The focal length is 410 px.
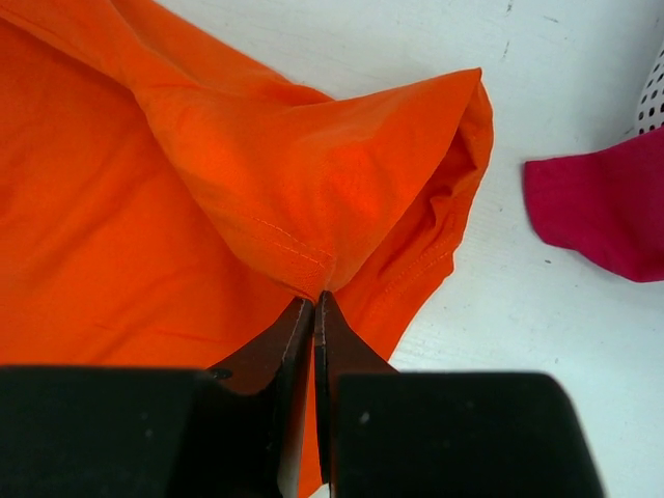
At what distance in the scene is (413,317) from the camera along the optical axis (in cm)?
29.6

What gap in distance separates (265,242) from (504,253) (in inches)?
7.58

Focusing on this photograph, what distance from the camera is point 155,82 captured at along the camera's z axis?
24.2 centimetres

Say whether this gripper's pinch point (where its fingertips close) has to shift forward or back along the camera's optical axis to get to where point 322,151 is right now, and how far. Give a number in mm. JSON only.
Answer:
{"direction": "forward", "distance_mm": 42}

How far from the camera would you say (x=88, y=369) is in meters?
0.034

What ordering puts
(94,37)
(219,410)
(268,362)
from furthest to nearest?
1. (94,37)
2. (268,362)
3. (219,410)

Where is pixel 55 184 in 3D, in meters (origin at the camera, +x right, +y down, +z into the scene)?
(-0.198, -0.051, 0.287)

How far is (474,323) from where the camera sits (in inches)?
11.70

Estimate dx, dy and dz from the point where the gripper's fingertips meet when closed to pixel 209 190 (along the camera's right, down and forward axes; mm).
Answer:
(-54, -48, 48)

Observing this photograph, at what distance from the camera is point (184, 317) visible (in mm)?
291

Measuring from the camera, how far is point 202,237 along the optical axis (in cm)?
28.9

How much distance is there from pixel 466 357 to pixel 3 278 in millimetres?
340

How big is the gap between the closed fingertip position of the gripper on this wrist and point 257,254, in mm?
46

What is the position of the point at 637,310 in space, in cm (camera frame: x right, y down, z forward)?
(22.5, 4.1, 29.7)

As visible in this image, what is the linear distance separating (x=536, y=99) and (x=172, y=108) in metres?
0.246

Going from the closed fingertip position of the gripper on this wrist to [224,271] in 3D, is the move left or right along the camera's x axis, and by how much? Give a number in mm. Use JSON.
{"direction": "left", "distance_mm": 71}

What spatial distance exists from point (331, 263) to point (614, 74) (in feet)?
0.881

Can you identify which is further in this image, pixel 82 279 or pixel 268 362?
pixel 82 279

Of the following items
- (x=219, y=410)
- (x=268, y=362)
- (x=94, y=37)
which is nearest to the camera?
(x=219, y=410)

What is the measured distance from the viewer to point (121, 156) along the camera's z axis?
0.938 ft

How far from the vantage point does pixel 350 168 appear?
189 millimetres

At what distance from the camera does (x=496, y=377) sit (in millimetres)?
33

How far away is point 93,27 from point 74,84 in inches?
1.86

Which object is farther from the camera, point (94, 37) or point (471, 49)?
point (471, 49)

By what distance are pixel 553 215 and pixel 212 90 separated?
0.803 feet

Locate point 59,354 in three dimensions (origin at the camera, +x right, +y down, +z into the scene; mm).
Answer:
(-197, 72, 291)

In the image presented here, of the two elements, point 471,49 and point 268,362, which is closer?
point 268,362
